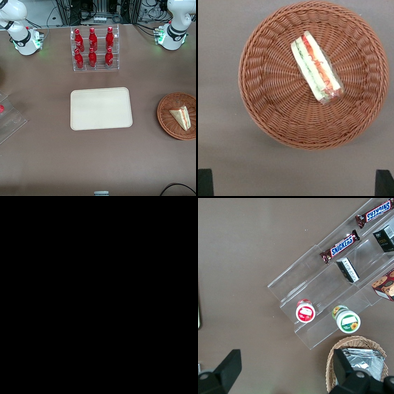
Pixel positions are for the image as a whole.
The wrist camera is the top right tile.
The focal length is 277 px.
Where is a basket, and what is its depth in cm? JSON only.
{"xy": [265, 89], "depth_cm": 58.8}
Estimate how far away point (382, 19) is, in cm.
57.4
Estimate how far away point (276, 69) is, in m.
0.581
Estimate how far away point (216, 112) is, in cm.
61.0
